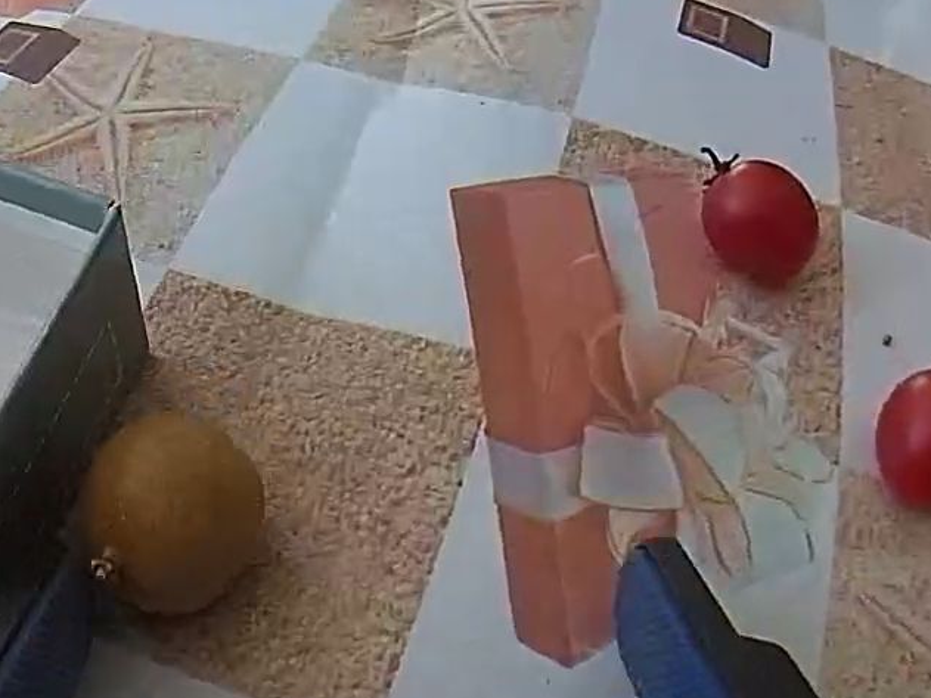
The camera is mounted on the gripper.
- Holding the camera still, in which sideways direction must the round yellow-brown fruit at (173,511) be moved to be centred in the image?
= right
- Does the round yellow-brown fruit at (173,511) have a width larger than 40 millimetres? Yes or no?
= no
